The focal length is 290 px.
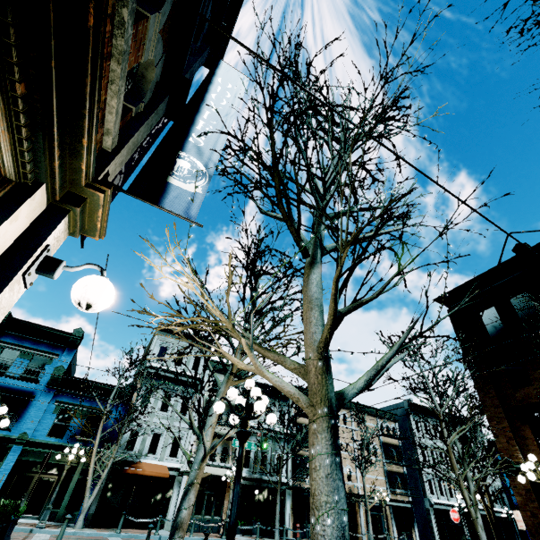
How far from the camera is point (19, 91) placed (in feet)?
5.59

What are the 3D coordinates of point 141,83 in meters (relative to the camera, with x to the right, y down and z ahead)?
(-1.64, -2.39, 3.76)

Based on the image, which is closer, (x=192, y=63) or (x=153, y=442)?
(x=192, y=63)

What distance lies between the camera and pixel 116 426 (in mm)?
18182

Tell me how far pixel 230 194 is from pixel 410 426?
39852 mm

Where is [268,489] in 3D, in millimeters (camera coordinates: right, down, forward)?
(-58, 18267, 23406)

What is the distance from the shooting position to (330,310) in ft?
9.96

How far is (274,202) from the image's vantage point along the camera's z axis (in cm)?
418

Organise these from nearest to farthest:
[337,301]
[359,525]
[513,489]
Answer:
[337,301]
[513,489]
[359,525]

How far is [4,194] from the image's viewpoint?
206 cm

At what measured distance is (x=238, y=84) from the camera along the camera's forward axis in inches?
243

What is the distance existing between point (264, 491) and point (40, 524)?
1527 centimetres

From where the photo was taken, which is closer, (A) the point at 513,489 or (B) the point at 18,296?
(B) the point at 18,296

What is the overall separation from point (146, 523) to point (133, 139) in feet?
81.8

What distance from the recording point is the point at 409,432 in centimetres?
3388

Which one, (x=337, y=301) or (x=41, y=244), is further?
(x=337, y=301)

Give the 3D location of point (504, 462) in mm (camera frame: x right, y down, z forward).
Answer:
(11411, 9362, 13449)

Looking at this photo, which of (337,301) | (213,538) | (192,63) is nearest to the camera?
(337,301)

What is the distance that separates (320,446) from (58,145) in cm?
331

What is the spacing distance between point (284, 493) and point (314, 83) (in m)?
29.1

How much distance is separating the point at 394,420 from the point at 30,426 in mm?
35337

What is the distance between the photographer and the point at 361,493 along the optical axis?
1073 inches

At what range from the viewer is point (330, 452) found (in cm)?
262
